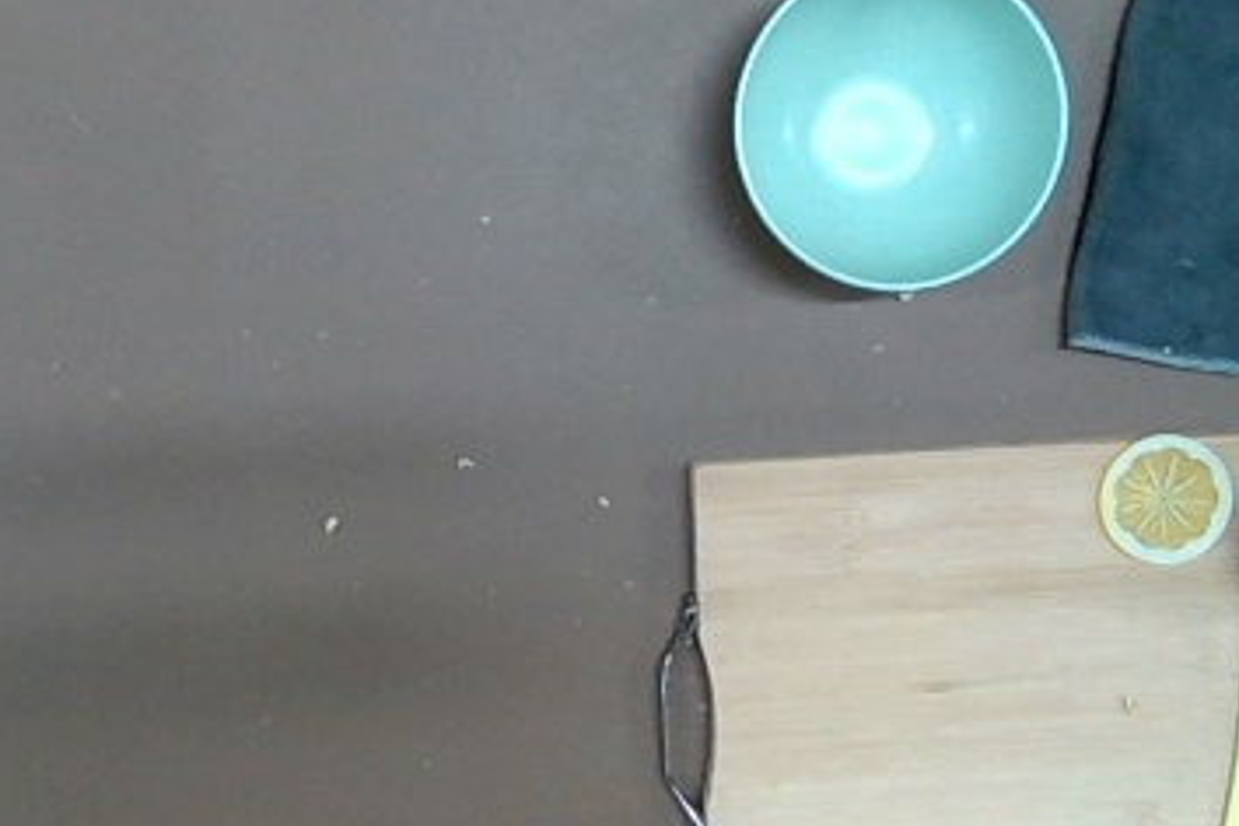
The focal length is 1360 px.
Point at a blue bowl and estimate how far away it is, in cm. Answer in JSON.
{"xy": [901, 99], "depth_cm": 57.3}
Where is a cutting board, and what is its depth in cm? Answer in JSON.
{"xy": [971, 708], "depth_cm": 60.6}
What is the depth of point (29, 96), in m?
0.584
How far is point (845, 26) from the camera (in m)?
0.561
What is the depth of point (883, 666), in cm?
60.3
